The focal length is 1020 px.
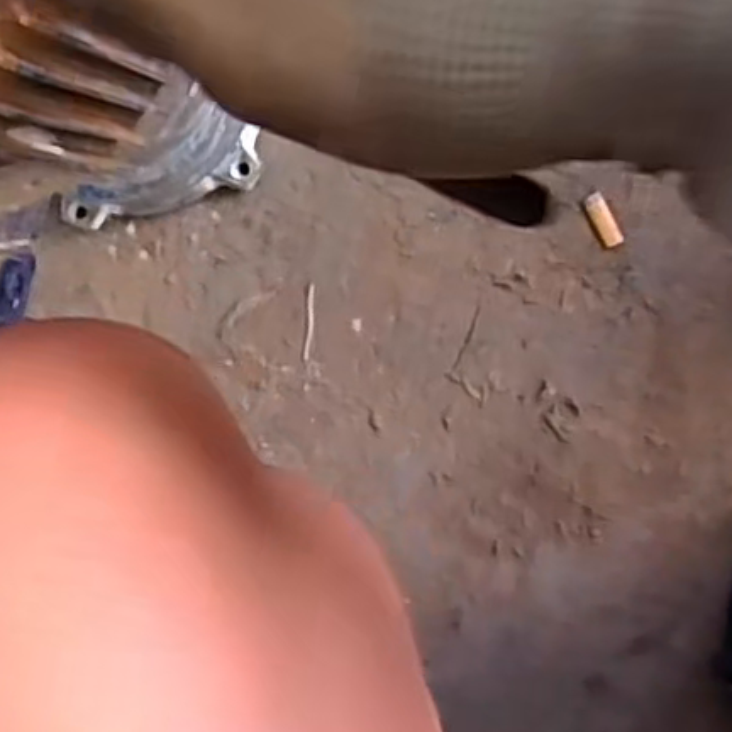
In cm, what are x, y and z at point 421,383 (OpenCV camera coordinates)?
(3.3, 1.1, 61.8)

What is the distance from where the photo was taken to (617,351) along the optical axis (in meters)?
0.612

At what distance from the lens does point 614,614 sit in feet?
2.110

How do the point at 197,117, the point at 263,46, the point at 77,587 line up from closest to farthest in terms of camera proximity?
the point at 263,46, the point at 77,587, the point at 197,117

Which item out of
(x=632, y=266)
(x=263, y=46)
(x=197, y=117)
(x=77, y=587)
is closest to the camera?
(x=263, y=46)

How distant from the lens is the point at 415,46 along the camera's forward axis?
0.143m

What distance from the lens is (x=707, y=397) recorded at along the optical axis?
614mm

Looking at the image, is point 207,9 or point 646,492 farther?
point 646,492

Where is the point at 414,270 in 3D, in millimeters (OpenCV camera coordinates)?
(29, -57, 609)

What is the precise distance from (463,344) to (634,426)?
0.377 ft

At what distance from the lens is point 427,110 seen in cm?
15.1

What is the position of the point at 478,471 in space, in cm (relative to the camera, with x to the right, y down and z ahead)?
(6.9, 6.5, 62.6)

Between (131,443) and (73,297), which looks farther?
(73,297)

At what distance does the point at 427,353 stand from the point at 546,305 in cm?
7.6

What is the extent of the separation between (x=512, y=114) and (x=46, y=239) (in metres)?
0.525

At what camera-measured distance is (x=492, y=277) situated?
0.606m

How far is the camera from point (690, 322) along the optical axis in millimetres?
602

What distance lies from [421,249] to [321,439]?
0.132m

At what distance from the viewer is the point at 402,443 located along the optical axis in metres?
0.624

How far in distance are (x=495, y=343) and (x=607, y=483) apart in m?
0.110

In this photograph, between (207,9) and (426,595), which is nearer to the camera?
(207,9)

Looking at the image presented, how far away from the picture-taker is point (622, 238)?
1.954 ft

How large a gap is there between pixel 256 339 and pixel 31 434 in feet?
1.223
